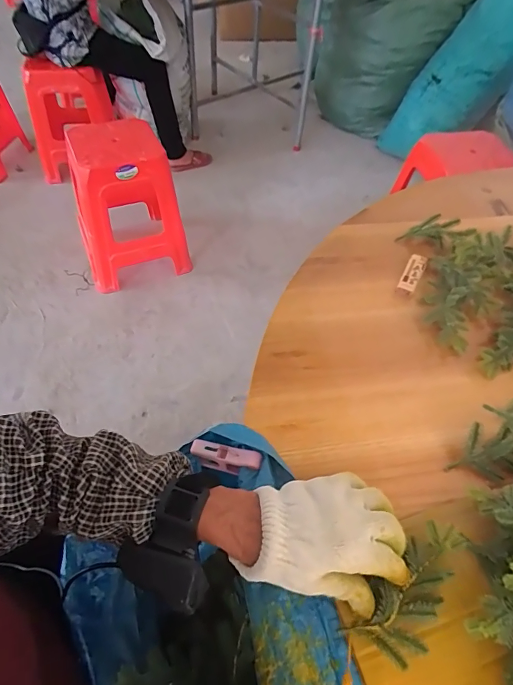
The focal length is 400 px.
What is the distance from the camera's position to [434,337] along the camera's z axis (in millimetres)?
507

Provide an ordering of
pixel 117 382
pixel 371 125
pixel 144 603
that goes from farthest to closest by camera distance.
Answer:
pixel 371 125, pixel 117 382, pixel 144 603

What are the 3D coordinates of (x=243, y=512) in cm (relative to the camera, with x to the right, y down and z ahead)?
(-1.0, 13.1, 30.6)

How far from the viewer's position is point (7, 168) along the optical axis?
1746mm

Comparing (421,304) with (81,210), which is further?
(81,210)

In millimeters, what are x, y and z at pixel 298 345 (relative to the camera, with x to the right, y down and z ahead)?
(49, 4, 479)

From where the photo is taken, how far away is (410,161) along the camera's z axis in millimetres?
1540

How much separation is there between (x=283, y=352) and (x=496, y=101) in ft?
7.568

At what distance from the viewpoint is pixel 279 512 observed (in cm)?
29.9

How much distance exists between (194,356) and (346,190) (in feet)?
3.683

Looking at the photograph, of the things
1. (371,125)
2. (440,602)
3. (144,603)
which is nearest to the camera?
(440,602)

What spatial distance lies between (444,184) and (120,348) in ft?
3.394

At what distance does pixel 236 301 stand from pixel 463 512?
50.76 inches

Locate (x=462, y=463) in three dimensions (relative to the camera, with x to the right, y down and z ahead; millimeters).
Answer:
(199, 118, 395)

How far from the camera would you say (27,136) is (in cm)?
176.2

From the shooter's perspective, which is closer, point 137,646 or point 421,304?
point 137,646

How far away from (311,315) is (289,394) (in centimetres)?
11.7

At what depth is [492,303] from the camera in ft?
1.706

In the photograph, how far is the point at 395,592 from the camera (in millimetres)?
314

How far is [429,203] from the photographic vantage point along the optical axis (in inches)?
28.29

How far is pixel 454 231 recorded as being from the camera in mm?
602

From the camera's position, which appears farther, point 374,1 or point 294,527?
point 374,1

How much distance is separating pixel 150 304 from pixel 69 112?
1104 mm
